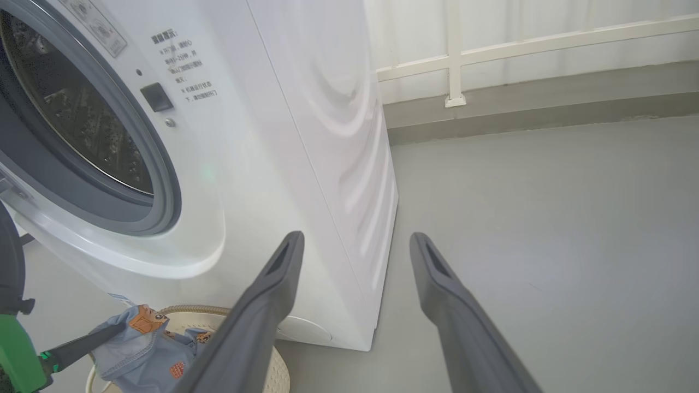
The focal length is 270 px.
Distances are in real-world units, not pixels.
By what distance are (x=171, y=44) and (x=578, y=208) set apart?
0.771 meters

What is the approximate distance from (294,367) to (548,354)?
423mm

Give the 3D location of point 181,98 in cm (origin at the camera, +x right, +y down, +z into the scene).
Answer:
(-12.9, -9.0, 20.3)

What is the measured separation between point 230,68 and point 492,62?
1100 mm

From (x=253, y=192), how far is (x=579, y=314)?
21.23 inches

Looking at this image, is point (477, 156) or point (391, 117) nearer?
point (477, 156)

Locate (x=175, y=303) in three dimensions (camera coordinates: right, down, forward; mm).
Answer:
(-334, 165, 508)

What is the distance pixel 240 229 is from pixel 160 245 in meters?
0.209

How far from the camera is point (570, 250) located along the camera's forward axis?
0.531 metres

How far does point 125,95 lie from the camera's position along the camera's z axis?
24.2 cm

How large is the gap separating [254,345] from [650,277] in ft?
2.210

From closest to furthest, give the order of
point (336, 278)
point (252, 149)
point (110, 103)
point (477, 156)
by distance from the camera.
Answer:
1. point (252, 149)
2. point (110, 103)
3. point (336, 278)
4. point (477, 156)

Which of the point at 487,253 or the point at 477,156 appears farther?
the point at 477,156

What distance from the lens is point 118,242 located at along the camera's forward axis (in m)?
0.440

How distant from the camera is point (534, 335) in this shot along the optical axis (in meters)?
0.432

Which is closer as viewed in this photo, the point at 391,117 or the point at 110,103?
the point at 110,103

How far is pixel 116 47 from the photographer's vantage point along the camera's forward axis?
0.687 ft

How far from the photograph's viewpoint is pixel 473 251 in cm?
59.1

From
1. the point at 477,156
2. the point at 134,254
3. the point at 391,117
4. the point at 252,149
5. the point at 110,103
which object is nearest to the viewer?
the point at 252,149

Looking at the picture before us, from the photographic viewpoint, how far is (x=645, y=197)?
1.885 ft

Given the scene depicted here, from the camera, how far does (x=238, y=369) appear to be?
57 mm

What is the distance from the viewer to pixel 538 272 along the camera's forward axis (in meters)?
0.515

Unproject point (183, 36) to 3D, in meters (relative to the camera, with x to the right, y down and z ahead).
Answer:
(-0.110, -0.118, 0.173)
